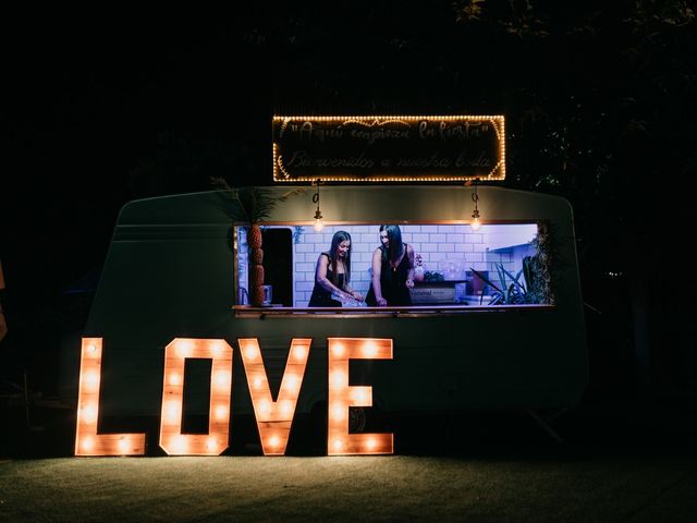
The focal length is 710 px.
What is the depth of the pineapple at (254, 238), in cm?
766.8
